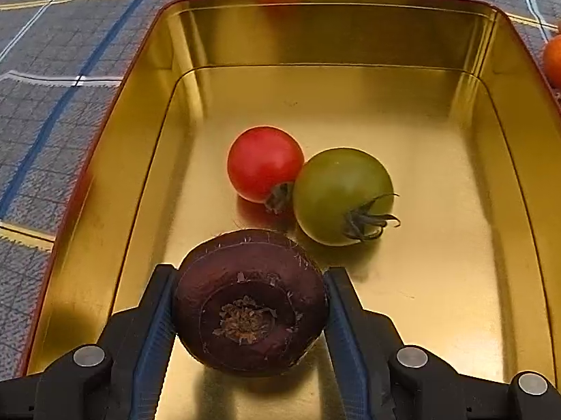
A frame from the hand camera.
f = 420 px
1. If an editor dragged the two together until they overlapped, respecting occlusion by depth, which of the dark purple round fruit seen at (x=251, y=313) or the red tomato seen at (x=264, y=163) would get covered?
the red tomato
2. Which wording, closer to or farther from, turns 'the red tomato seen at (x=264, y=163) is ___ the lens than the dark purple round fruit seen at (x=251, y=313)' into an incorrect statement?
closer to
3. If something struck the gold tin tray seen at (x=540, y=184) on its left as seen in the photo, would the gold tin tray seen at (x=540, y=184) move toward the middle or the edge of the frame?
the edge
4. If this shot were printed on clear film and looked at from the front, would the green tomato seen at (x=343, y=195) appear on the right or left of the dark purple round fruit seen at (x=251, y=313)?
right
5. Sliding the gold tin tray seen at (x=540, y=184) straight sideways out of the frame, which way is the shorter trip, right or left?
right
